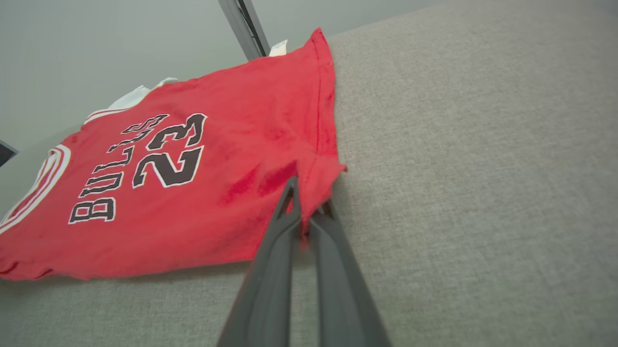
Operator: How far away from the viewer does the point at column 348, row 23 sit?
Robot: approx. 59.9 cm
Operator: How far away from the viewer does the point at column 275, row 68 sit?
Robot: approx. 29.5 cm
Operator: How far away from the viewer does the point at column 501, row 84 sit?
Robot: approx. 18.3 cm
